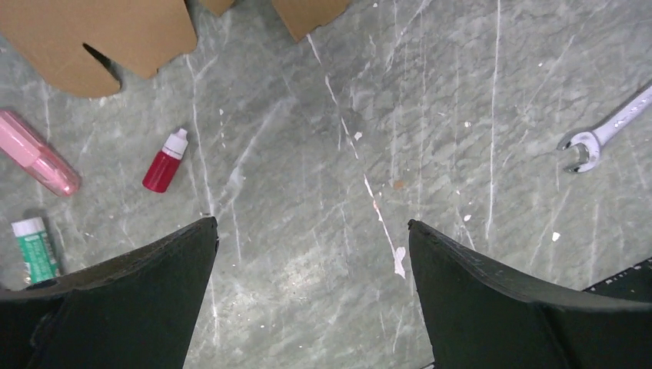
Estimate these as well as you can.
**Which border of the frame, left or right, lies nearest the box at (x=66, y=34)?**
left

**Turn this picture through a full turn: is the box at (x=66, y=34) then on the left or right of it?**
left

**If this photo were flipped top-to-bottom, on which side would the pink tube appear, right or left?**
left

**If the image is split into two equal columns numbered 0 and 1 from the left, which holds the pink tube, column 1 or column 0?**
column 0

